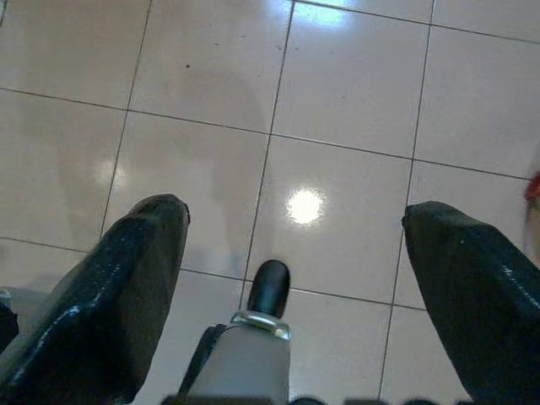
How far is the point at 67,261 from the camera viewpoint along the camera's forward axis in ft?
2.147

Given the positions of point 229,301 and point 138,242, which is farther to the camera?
point 229,301

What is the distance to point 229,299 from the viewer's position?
2.160 ft

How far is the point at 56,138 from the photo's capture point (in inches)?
26.19

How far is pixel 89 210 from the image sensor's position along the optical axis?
0.660 metres

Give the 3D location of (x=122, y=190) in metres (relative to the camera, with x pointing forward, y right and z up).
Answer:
(0.665, -0.288, 0.017)

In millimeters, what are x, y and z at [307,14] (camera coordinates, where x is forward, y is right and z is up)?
(699, 77, 379)

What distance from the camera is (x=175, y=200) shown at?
0.096m

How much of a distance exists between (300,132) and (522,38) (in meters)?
0.512

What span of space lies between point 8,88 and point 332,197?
67.4cm

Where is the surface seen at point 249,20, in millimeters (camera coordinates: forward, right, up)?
(694, -43, 364)

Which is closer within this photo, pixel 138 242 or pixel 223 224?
pixel 138 242

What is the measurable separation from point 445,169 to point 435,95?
0.501 feet

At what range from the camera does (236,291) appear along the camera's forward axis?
66.0cm

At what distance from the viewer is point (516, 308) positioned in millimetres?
59

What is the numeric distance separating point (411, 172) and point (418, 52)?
0.822ft

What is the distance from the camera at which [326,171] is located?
68.1 centimetres

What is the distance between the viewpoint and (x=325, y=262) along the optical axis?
0.668m

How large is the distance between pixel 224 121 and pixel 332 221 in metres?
0.293

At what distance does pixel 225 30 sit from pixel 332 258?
50.6cm

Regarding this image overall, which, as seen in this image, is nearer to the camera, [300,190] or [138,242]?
[138,242]
